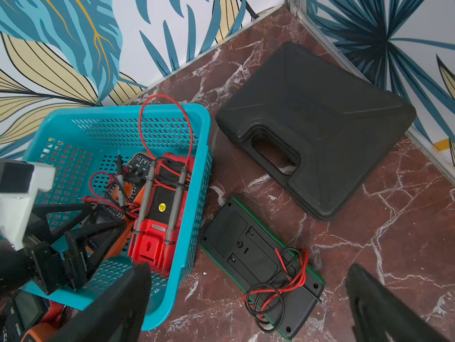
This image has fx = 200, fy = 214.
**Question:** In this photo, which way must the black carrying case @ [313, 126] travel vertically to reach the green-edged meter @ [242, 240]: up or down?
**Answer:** down

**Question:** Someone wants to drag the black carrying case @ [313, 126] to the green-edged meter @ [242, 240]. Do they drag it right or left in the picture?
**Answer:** left

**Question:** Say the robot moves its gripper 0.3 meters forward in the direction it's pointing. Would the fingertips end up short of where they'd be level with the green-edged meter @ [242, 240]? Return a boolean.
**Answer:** false

